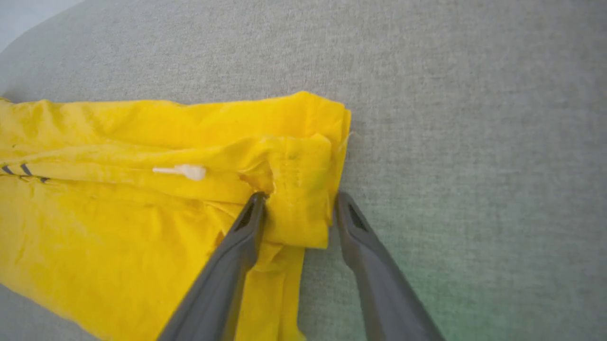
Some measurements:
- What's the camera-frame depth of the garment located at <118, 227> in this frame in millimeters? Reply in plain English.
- The depth at the garment located at <118, 227> is 134 mm.
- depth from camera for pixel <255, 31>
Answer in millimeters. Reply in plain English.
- As far as I can tell, pixel <255, 31> is 152 mm from the camera.
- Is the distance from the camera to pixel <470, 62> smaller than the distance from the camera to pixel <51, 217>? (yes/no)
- yes
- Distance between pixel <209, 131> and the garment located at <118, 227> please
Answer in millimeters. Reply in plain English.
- Taking depth into account, pixel <209, 131> and the garment located at <118, 227> are 80 mm apart.
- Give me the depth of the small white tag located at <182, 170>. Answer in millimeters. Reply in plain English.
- The distance from the camera to the small white tag located at <182, 170> is 106 mm.
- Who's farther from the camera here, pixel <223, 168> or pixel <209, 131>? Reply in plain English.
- Out of pixel <223, 168> and pixel <209, 131>, the one further from the camera is pixel <209, 131>.
